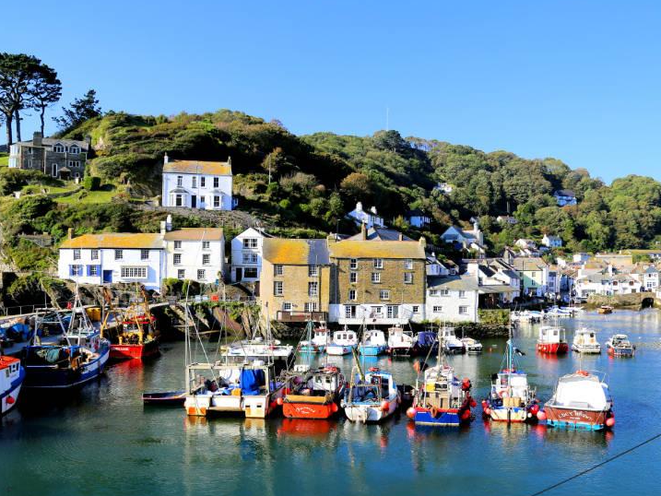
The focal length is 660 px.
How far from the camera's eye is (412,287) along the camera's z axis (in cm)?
5281

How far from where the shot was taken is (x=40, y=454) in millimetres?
23681

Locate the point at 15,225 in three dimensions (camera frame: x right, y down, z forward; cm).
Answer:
(-2944, -206, 6375)

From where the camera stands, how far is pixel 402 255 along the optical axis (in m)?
52.8

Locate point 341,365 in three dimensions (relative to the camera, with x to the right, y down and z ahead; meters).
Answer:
(0.71, 7.38, 41.21)

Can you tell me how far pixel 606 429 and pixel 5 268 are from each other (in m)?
54.6

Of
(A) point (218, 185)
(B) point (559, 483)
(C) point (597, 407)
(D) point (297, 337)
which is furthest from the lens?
(A) point (218, 185)

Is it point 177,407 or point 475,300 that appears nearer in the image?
point 177,407

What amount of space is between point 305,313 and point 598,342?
956 inches

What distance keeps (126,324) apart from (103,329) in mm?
1895

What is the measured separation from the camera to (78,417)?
28964 mm

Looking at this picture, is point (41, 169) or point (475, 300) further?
point (41, 169)

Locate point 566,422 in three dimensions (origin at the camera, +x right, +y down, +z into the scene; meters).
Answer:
(9.41, 6.97, 25.62)

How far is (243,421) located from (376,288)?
2629cm

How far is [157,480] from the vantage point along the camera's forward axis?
831 inches

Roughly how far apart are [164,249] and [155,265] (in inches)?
64.9

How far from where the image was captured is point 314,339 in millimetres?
47319

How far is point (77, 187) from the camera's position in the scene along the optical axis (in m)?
74.5

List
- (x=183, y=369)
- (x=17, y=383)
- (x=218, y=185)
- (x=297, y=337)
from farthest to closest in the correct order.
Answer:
(x=218, y=185)
(x=297, y=337)
(x=183, y=369)
(x=17, y=383)

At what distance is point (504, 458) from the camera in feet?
73.6

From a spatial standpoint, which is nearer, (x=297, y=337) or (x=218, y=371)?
(x=218, y=371)

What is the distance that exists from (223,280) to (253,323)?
773 cm

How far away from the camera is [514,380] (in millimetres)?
28605
